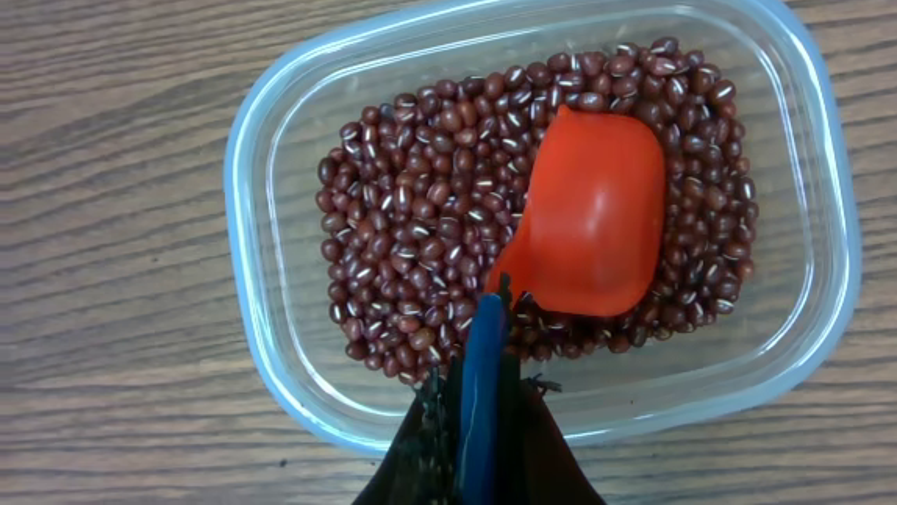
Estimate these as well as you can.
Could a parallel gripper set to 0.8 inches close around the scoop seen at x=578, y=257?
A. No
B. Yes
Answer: A
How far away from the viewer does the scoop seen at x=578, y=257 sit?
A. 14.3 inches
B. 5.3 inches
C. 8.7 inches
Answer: B
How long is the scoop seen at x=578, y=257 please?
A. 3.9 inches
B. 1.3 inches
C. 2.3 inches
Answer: C
